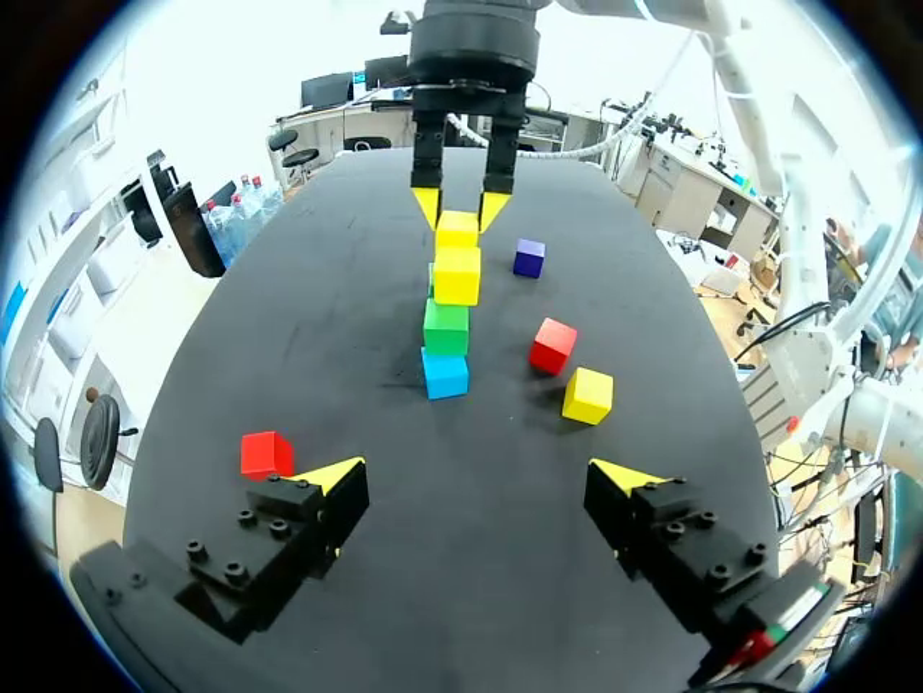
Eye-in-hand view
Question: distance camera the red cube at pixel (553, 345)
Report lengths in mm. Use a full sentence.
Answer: The scene depth at the red cube at pixel (553, 345) is 236 mm.

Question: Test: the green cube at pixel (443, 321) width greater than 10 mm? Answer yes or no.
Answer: Yes.

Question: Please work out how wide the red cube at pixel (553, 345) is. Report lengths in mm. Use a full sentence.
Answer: The red cube at pixel (553, 345) is roughly 30 mm across.

